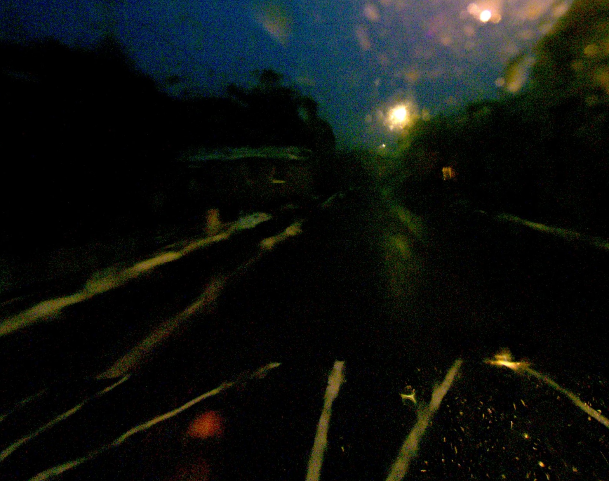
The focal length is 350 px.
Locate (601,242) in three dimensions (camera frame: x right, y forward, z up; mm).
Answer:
(6637, 7412, -77)

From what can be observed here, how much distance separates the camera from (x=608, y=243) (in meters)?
7.29

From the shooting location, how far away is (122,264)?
6383mm

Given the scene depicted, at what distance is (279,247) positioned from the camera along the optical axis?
903 cm

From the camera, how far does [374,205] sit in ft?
64.3

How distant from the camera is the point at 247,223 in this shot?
49.0 ft

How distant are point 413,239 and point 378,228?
2.39 meters

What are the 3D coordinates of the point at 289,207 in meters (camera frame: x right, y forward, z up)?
(-0.82, 19.85, 1.86)

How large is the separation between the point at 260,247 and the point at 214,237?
1.48 metres

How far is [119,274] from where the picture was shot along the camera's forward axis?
5.93 meters

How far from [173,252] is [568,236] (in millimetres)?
9261

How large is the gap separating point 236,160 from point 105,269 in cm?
1498

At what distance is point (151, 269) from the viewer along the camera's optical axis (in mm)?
6676

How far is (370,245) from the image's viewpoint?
28.0 feet

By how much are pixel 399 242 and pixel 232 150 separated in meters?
14.9

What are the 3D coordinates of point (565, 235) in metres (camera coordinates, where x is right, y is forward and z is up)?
(6.59, 8.43, 0.09)

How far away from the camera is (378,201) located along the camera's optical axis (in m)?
22.9
